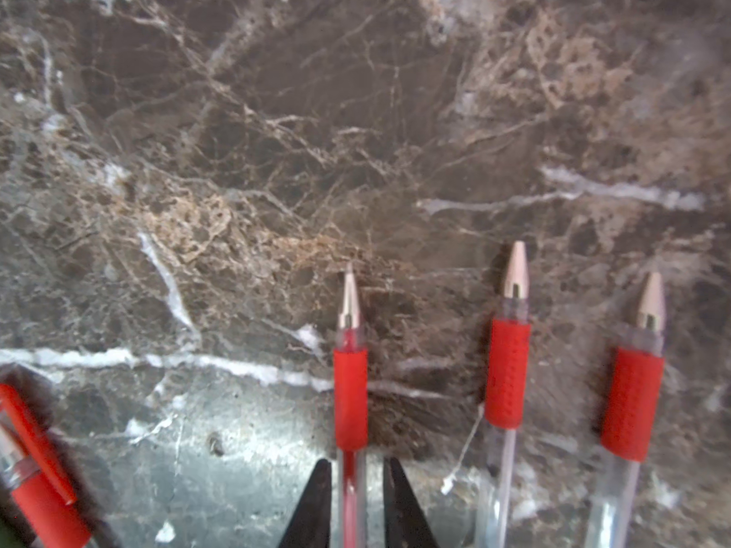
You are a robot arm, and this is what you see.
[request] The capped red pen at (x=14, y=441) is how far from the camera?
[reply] 10.2 centimeters.
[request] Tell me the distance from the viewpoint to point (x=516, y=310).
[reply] 9.3 centimeters.
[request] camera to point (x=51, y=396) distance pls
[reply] 10.7 centimeters.
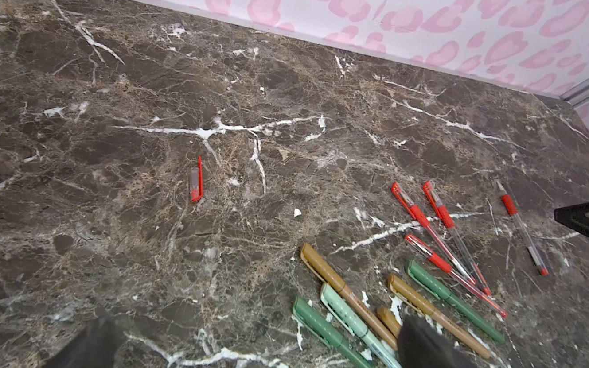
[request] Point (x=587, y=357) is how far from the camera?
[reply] 45.4 centimeters.
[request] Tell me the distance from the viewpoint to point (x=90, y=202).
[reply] 26.9 centimeters.
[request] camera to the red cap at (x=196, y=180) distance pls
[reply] 31.8 centimeters.
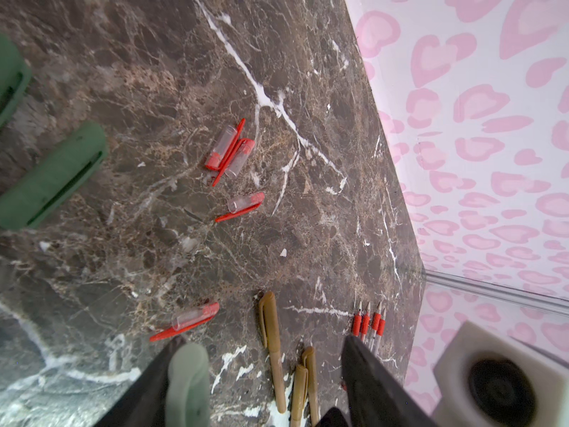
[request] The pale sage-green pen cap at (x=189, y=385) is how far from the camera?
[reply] 7.3 centimeters.
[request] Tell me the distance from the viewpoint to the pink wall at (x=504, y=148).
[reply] 43.0 centimeters.
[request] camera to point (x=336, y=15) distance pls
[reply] 29.4 centimeters.
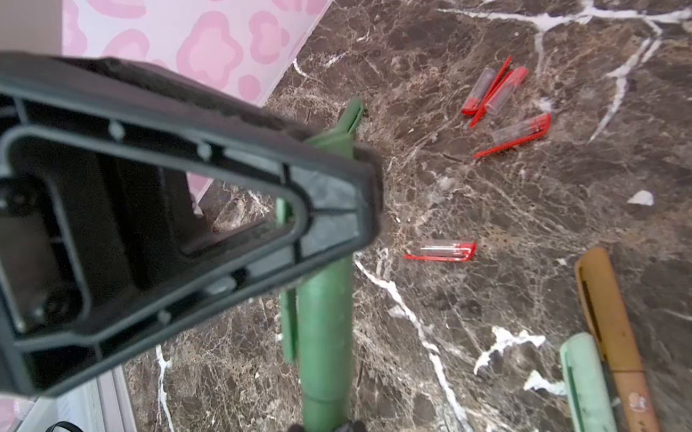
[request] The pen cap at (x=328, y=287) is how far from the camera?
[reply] 7.9 centimeters.
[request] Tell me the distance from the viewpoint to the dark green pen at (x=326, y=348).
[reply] 8.1 centimeters.
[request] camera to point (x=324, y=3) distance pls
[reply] 52.1 centimeters.
